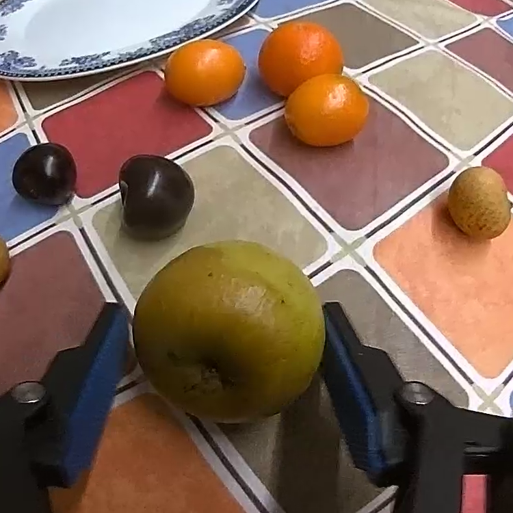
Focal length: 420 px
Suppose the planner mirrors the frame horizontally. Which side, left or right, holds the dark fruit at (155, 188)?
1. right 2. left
1. right
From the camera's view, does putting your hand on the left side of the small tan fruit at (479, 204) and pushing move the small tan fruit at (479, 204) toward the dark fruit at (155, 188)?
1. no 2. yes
1. no
